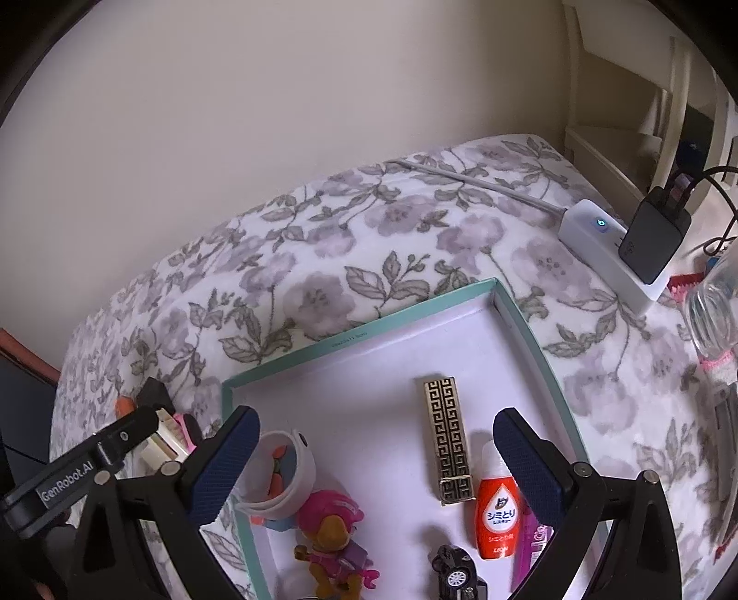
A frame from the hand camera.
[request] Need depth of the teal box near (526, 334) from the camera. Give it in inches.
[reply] 6.5
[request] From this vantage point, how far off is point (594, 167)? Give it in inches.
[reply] 10.9
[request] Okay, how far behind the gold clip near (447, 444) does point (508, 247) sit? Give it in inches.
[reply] 2.9
